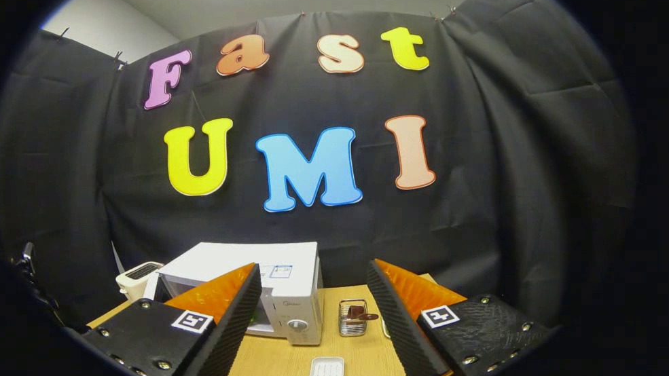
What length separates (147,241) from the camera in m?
0.659

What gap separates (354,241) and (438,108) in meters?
0.664

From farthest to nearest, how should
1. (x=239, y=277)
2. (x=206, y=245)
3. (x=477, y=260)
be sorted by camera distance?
1. (x=477, y=260)
2. (x=206, y=245)
3. (x=239, y=277)

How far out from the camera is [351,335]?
44.1cm

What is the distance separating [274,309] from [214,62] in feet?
3.257

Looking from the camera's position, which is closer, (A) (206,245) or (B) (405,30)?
(A) (206,245)

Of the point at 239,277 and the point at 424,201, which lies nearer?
the point at 239,277

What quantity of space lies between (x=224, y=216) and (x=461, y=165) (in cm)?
92.3

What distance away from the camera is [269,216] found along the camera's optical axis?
71.9 centimetres

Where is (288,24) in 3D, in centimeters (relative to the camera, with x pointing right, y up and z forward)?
(-17.5, 79.6, 66.6)

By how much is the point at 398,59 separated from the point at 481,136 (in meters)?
0.496

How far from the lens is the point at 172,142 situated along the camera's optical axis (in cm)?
65.0

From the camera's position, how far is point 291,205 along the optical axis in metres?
0.723

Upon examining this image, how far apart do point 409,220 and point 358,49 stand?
77.8cm

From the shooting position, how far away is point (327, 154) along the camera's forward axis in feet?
2.369

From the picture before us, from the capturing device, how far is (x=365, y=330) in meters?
0.444

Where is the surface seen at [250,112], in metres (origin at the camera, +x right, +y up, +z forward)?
(-0.293, 0.304, 0.685)

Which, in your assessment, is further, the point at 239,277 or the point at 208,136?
the point at 208,136

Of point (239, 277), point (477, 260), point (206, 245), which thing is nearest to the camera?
point (239, 277)

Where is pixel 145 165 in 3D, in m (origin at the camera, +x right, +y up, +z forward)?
(-0.782, 0.089, 0.642)

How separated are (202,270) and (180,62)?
3.133ft

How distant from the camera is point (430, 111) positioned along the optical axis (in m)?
0.745

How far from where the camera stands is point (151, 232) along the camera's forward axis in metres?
0.663
